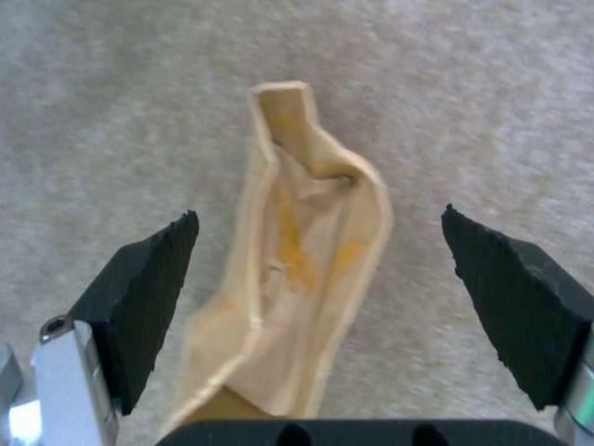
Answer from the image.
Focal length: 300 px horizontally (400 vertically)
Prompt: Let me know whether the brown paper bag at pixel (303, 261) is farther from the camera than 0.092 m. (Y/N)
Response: Y

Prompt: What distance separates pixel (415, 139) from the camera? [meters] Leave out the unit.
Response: 0.220

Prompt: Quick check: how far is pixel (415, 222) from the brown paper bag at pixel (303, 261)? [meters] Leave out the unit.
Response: 0.083

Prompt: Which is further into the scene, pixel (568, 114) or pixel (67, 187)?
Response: pixel (67, 187)

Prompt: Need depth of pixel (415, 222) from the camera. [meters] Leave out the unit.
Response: 0.217

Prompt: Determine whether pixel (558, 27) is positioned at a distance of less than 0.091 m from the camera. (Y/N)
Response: N

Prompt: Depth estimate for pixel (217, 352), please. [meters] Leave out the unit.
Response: 0.179

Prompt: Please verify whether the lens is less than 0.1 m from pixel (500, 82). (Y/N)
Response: N

